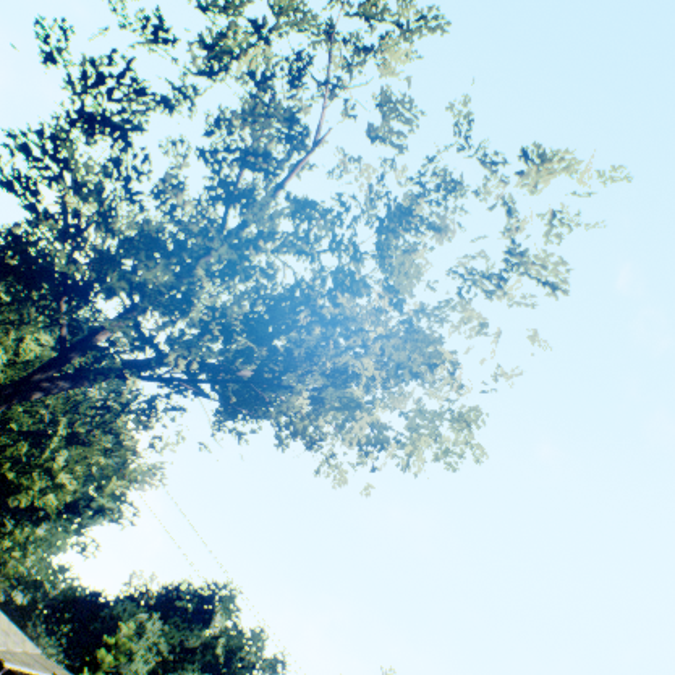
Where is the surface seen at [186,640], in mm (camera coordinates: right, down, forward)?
(-22371, 45587, 75532)

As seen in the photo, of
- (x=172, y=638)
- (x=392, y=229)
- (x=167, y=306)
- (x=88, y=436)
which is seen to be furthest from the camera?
(x=172, y=638)

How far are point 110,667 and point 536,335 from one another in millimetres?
76574

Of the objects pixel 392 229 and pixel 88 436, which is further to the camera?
pixel 88 436

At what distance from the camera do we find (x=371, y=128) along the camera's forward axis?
13484 millimetres

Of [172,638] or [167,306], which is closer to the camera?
[167,306]

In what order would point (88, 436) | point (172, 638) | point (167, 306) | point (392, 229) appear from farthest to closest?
point (172, 638), point (88, 436), point (392, 229), point (167, 306)

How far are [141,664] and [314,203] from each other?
233ft

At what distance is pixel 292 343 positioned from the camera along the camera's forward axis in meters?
13.9

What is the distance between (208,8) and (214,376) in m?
9.51

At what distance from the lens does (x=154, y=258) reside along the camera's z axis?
9271mm

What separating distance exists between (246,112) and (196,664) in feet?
252

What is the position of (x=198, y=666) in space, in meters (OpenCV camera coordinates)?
(-17.68, 42.25, 64.11)

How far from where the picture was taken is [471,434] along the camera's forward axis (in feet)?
56.3

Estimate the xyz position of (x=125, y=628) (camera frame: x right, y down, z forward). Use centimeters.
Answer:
(-2571, 3578, 6221)

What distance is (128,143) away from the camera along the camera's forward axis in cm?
1075

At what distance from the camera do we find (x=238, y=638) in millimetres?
74017

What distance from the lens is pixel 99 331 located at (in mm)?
11915

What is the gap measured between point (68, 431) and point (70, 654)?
169 ft

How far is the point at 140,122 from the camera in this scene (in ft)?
35.7

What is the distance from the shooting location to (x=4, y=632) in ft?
135

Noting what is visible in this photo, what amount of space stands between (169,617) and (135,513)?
20.2 meters

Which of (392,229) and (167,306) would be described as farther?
(392,229)
